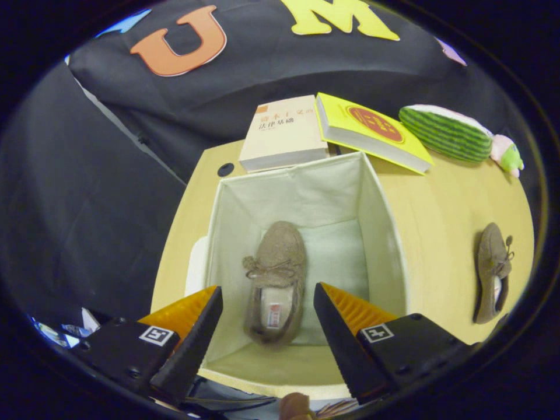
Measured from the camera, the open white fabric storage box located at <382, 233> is 181mm away.
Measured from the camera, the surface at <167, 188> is 761mm away.
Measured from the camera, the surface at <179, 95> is 465mm away.
